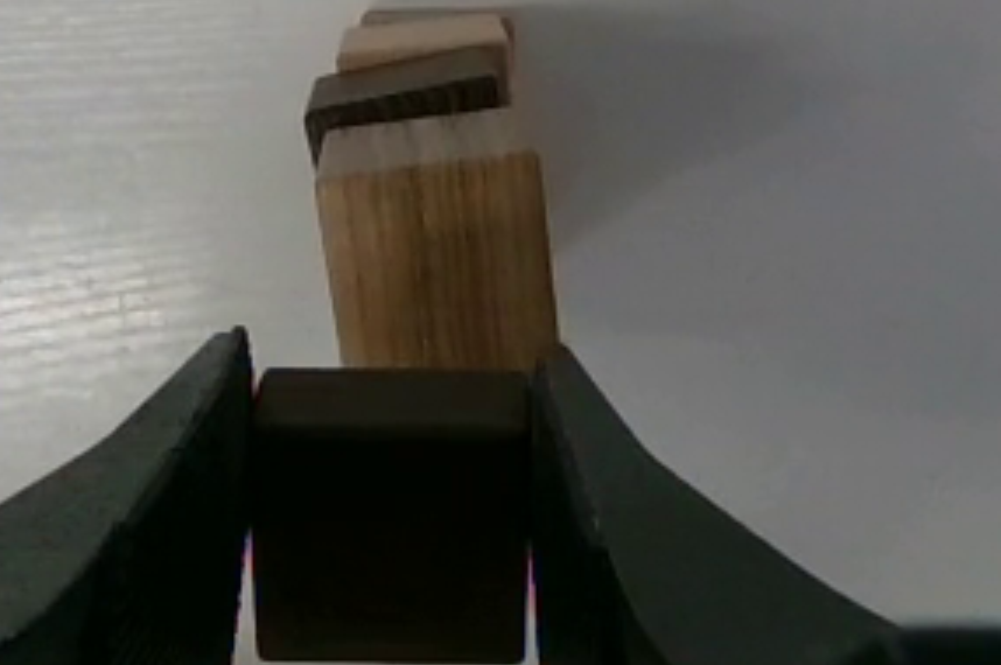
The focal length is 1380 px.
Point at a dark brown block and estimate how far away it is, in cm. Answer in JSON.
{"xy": [386, 474], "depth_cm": 13.7}
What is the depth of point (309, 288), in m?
0.29
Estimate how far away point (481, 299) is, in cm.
18.5
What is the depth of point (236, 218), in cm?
28.8
